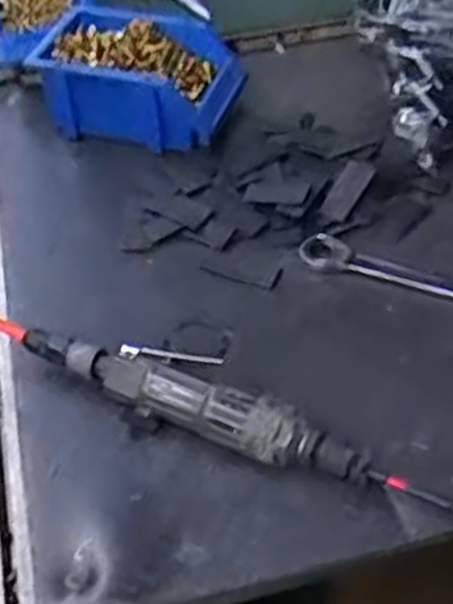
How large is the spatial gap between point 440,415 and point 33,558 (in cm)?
29.7

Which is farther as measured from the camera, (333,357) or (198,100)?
(198,100)

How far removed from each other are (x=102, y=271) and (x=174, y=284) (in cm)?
6.6

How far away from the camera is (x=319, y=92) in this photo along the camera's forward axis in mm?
868

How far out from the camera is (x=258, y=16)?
3.867 feet

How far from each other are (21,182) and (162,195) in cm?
13.5

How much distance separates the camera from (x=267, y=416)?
1.843 feet

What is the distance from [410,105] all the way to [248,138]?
0.16 metres

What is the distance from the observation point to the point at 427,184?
772mm

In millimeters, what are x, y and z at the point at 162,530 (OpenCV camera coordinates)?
(-42, 149, 549)

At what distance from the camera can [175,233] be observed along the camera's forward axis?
0.75m

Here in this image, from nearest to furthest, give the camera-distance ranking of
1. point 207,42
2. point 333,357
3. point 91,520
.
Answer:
point 91,520 → point 333,357 → point 207,42

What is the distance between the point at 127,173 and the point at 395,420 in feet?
1.19

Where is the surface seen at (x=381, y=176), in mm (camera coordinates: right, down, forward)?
(136, -109, 777)

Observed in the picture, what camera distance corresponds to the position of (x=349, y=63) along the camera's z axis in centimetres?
87.8

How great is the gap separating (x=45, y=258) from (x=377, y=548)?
372mm

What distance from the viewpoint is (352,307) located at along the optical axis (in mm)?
682

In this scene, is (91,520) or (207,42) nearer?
(91,520)

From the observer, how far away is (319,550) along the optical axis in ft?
1.74

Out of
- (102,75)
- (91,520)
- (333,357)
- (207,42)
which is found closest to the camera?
(91,520)

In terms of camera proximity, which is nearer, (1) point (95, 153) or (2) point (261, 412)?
(2) point (261, 412)

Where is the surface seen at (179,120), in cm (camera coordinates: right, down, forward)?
(-4.3, -16.4, 81.1)

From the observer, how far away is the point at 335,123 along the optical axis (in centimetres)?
85.1
